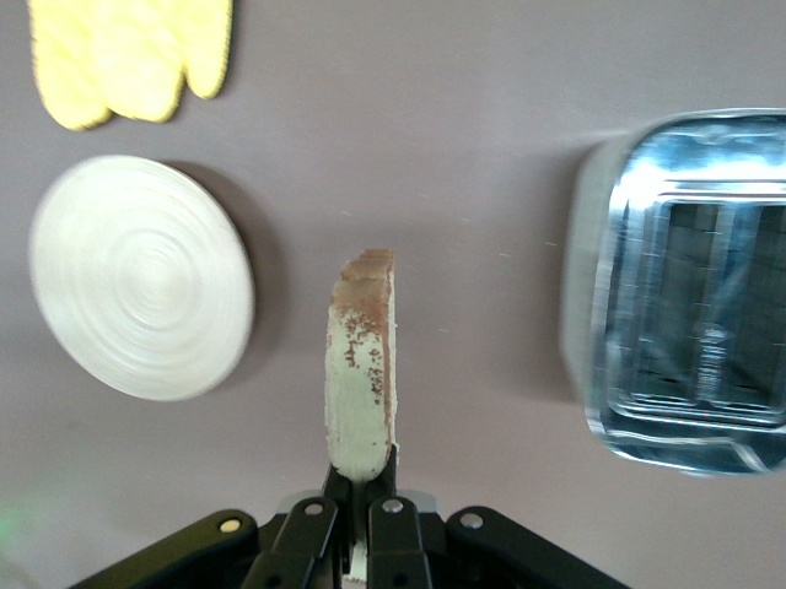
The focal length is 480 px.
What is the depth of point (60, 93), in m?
0.56
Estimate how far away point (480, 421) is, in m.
0.56
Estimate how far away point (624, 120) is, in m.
0.46
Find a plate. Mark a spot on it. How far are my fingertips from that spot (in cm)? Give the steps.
Where the fingertips would meet: at (364, 469), depth ~ 16.4 cm
Plate: at (140, 270), depth ~ 59.8 cm
Ahead = object depth - fingertip depth = 59.8 - 16.4 = 43.4 cm
Right of the fingertips ~ -31.2 cm
Down from the fingertips ~ -9.3 cm
Total distance = sqrt(ahead**2 + right**2 + down**2) = sqrt(43.4**2 + (-31.2)**2 + (-9.3)**2) = 54.3 cm
